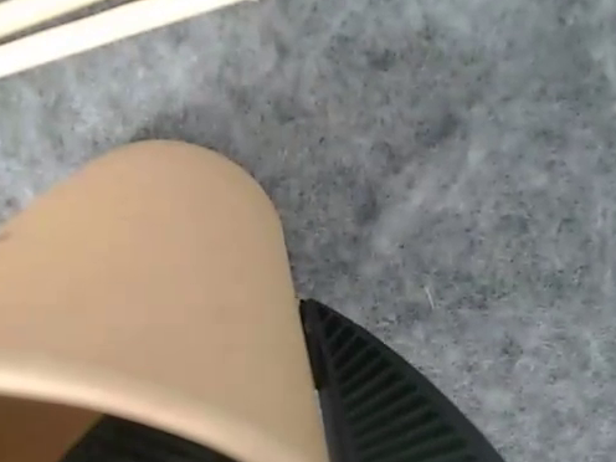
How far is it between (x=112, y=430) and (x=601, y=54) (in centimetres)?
11.8

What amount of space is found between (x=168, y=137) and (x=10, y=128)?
3.4cm

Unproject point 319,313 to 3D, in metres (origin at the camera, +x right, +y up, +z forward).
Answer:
(0.003, -0.018, 0.119)

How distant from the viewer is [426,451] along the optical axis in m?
0.084

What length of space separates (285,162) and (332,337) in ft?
0.135

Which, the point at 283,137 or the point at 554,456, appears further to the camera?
the point at 554,456

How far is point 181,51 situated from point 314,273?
5.8 centimetres

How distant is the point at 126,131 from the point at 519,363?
0.109 metres

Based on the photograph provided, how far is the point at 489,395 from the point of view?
141 millimetres

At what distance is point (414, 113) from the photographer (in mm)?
123

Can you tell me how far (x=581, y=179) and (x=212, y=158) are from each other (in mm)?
83

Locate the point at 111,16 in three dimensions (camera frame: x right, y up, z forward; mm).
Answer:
(-40, 44, 117)

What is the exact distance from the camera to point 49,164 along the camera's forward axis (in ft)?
0.421

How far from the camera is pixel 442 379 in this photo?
14.0cm

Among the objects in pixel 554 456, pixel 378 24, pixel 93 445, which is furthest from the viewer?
pixel 554 456

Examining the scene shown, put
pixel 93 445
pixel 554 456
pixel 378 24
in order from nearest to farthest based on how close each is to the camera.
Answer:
pixel 93 445 → pixel 378 24 → pixel 554 456

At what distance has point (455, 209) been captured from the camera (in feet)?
0.419

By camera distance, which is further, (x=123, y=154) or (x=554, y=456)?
(x=554, y=456)

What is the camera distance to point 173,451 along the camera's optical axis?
0.084 metres

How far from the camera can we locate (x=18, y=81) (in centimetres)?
12.3

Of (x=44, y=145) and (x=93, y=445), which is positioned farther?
(x=44, y=145)

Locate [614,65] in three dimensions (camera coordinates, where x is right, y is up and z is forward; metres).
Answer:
(0.065, 0.035, 0.117)

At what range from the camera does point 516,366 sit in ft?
0.454
